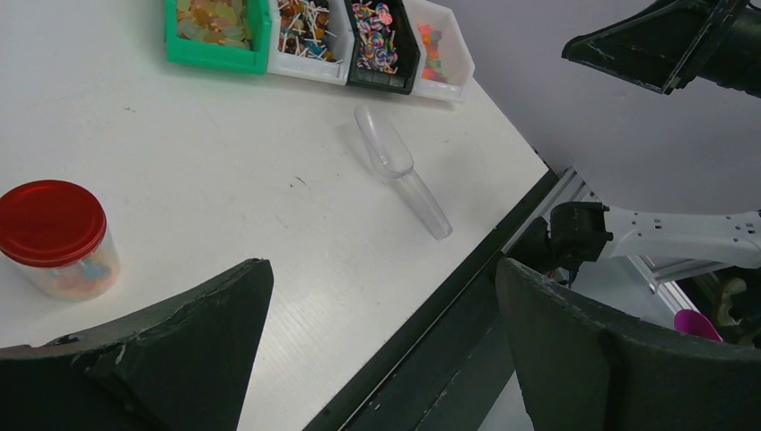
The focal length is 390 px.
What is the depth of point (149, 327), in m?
0.080
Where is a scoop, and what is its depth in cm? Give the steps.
Position in the image: (392, 161)
Endpoints: (360, 105), (435, 237)
Span in pixels = √((435 − 360)² + (237 − 105)²) = 152 px
True span ≈ 22.3 cm
Distance = focal length × true span / span in pixels = 390 × 22.3 / 152 = 57.2 cm
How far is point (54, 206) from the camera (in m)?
0.277
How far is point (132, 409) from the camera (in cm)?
6.9
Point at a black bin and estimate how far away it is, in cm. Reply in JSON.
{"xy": [365, 78], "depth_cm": 60.6}
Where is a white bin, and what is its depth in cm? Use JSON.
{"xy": [286, 65], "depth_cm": 54.1}
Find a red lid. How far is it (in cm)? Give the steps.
Position in the image: (51, 211)
Endpoints: (53, 180), (53, 267)
Span in pixels = 267 − 180 = 87 px
True span ≈ 6.4 cm
Distance = focal length × true span / span in pixels = 390 × 6.4 / 87 = 28.7 cm
